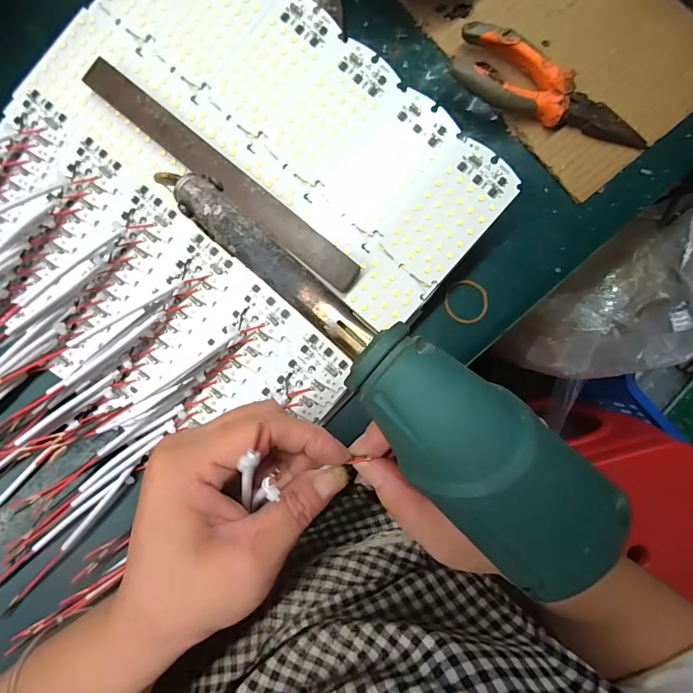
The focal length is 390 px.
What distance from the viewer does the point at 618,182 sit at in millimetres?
299

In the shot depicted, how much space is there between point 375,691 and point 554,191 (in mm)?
341

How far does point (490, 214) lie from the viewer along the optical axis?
24.8 cm

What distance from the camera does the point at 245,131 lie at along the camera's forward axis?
258 mm

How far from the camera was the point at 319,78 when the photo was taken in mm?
253

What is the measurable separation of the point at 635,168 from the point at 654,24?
11.5cm

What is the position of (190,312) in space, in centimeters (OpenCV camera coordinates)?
(-10.5, -2.3, 26.5)

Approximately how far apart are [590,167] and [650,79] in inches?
3.37

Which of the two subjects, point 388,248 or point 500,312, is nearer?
point 388,248

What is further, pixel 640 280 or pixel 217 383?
pixel 640 280

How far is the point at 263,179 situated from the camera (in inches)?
10.09

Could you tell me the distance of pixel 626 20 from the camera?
302 mm

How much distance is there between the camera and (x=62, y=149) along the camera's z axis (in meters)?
0.265

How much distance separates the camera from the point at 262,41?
255 millimetres

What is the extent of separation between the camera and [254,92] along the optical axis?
0.838 feet

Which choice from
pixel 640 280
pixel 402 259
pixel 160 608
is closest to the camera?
pixel 160 608

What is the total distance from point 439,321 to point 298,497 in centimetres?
16.9

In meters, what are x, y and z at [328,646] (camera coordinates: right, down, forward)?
(-0.011, 0.183, 0.239)

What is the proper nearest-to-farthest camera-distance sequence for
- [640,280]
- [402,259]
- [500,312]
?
[402,259] → [500,312] → [640,280]

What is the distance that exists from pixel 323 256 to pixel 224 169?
8.3cm

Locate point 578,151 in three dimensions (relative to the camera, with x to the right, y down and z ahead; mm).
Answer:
(174, -147, 295)

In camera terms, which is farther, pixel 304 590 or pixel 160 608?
pixel 304 590

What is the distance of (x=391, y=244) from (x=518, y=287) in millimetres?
108
